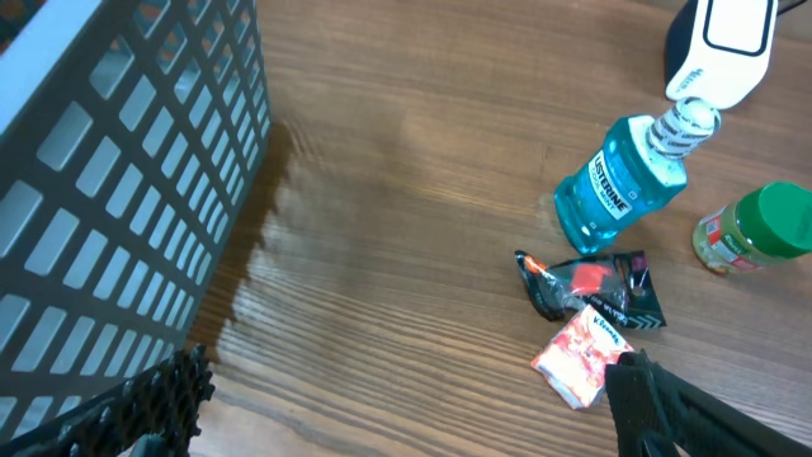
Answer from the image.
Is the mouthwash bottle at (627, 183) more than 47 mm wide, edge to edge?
Yes
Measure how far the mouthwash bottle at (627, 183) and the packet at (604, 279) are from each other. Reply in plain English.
The distance from the mouthwash bottle at (627, 183) to the packet at (604, 279) is 103 mm.
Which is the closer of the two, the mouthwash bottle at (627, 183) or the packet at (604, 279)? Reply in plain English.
Of the mouthwash bottle at (627, 183) and the packet at (604, 279), the one in front from the camera's view is the mouthwash bottle.
